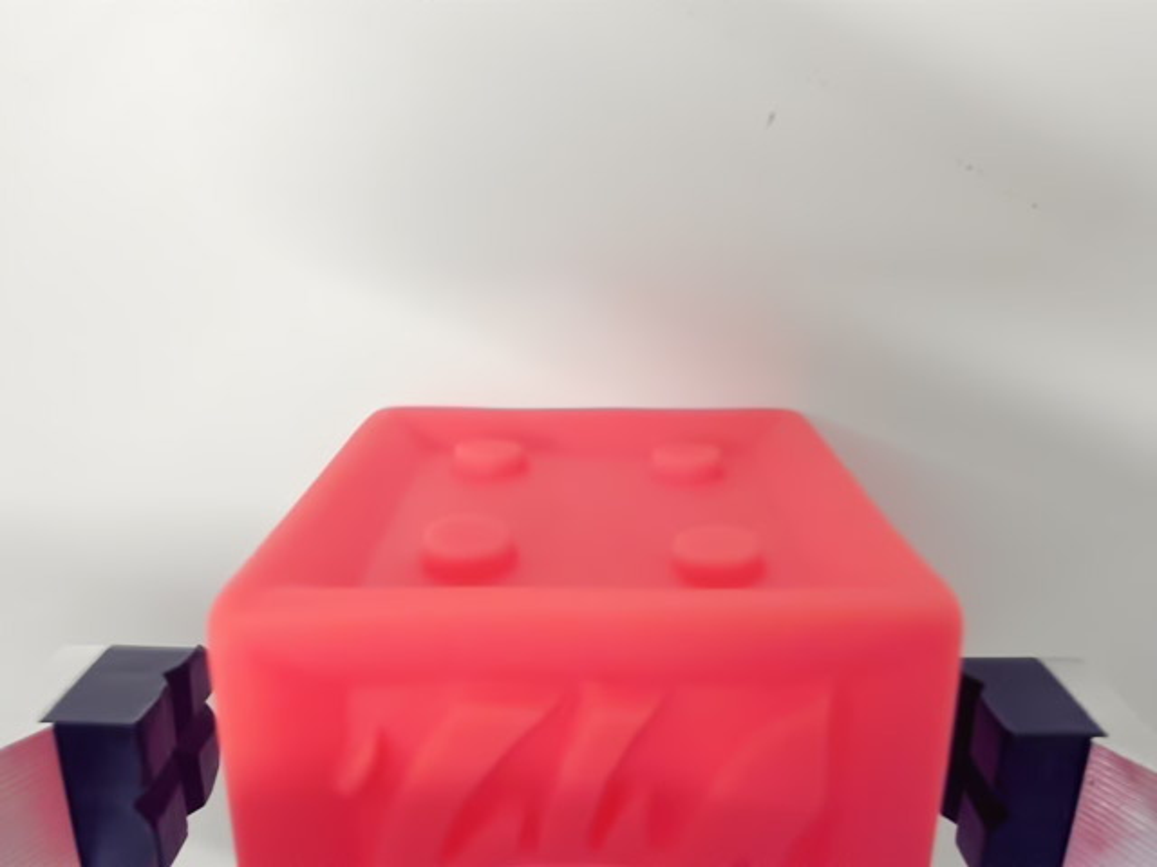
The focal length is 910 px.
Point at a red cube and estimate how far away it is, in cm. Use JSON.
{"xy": [579, 542], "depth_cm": 8.0}
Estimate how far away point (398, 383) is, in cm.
11.2
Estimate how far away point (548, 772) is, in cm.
6.9
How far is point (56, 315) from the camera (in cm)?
11.0
